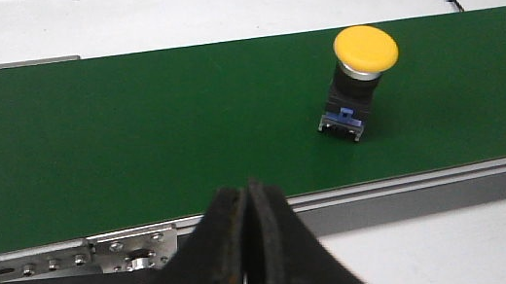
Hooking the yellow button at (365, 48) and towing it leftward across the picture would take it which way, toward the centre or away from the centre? Toward the centre
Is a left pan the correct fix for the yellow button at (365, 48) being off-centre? No
